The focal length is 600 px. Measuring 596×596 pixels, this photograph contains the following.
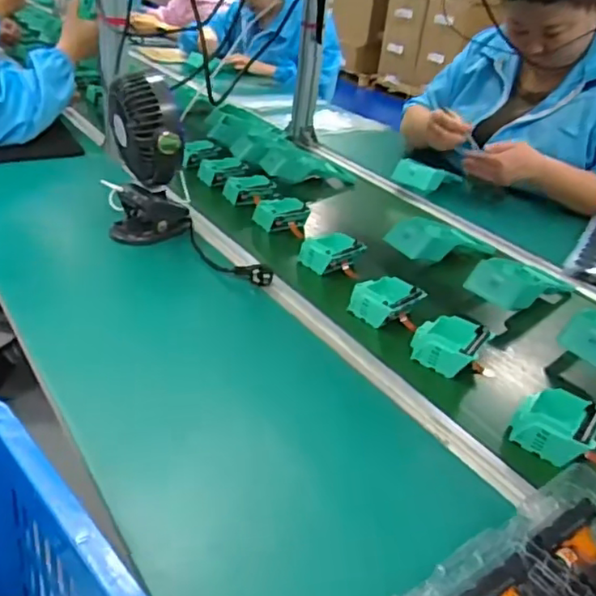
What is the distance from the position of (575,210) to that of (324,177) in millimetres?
548

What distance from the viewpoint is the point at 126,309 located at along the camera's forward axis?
82.5cm

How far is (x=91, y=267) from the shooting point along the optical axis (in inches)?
34.53

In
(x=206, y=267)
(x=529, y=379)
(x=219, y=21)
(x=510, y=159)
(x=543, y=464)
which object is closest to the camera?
(x=543, y=464)

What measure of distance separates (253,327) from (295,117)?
2.875 ft

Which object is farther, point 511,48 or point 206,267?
point 511,48

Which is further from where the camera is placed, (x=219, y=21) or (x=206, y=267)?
(x=219, y=21)

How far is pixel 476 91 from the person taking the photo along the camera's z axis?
4.735ft

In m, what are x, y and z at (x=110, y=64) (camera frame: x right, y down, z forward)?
(-0.358, -0.447, 1.149)

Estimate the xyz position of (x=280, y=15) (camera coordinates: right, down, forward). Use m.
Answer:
(-0.067, -1.086, 2.312)

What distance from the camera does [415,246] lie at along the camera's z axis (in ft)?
3.203

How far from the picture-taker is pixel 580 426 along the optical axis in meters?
0.615

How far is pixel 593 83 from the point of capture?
1299 mm

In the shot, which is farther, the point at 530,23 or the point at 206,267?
the point at 530,23

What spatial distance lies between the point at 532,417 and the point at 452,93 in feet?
3.611

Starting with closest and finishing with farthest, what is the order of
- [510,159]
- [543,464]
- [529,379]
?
[543,464]
[529,379]
[510,159]

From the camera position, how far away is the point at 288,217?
102.5 cm

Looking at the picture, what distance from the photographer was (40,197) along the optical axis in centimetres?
107.9

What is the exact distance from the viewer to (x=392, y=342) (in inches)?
30.69

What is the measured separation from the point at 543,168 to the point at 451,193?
203 mm

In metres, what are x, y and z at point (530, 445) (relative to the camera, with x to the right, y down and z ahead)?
(0.238, 0.151, 0.615)

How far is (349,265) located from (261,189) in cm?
27.3

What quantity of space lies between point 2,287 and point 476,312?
26.11 inches
